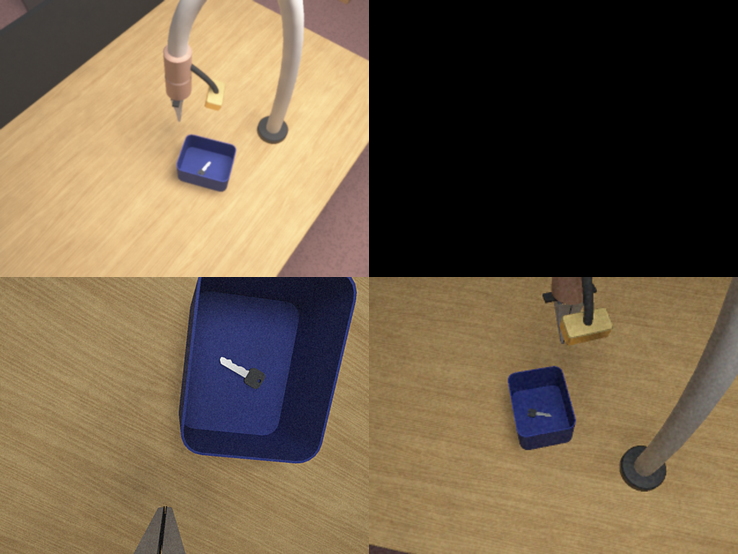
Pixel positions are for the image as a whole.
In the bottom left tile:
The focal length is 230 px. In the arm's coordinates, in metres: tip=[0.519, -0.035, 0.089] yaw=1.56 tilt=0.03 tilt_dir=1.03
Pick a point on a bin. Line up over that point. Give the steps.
Bin: pixel (273, 343)
Going straight down, the gripper lands at: (168, 446)
Error right in the image ≈ 0.110 m
Error up in the image ≈ 0.109 m
Image right, in the arm's axes = (cos(yaw), sin(yaw)) = (cos(1.56), sin(1.56)) = (0.011, 1.000)
Image up, in the arm's axes = (-sin(yaw), cos(yaw)) = (-1.000, 0.011)
Move = error right × image right + error up × image up = 0.110 × (0.011, 1.000) + 0.109 × (-1.000, 0.011) = (-0.108, 0.111) m
Goal = tip + move = (0.519, -0.035) + (-0.108, 0.111) = (0.411, 0.076) m
Distance to move = √((-0.108)² + 0.111²) = 0.155 m
Lined up already (within 0.02 m)? 0.155 ≥ 0.02, so no
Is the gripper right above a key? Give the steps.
Key: pixel (248, 375)
Going straight down, the gripper lands at: (168, 446)
Error right in the image ≈ 0.084 m
Error up in the image ≈ 0.077 m
Image right, in the arm's axes = (cos(yaw), sin(yaw)) = (cos(1.56), sin(1.56)) = (0.011, 1.000)
Image up, in the arm's axes = (-sin(yaw), cos(yaw)) = (-1.000, 0.011)
Move = error right × image right + error up × image up = 0.084 × (0.011, 1.000) + 0.077 × (-1.000, 0.011) = (-0.076, 0.085) m
Goal = tip + move = (0.519, -0.035) + (-0.076, 0.085) = (0.443, 0.050) m
Distance to move = √((-0.076)² + 0.085²) = 0.114 m
Lined up (within 0.02 m)? 0.114 ≥ 0.02, so no
